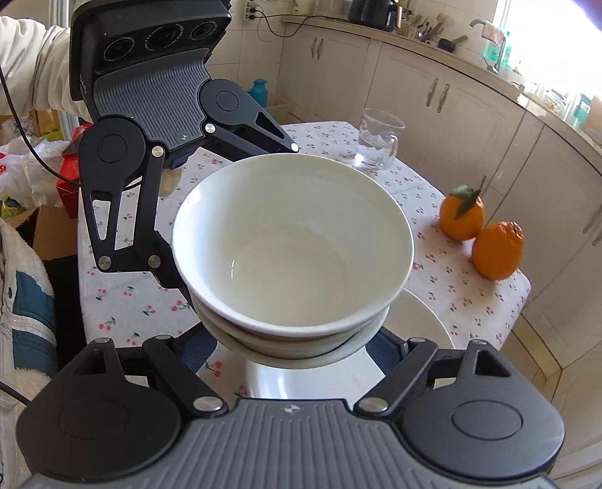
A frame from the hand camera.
Who's farther from the camera here, the point at (261, 57) or the point at (377, 40)?
the point at (261, 57)
What's the distance to the point at (382, 222) from the camera position? Round it.
~13 centimeters
From where this photo was taken, how far away is the point at (504, 149)? Round it.
~77 centimeters
In terms of depth, which comes first from the camera: the point at (264, 348) or the point at (333, 32)?
the point at (264, 348)
Depth of the point at (405, 327) from the viewer? Round it.
~24 centimeters
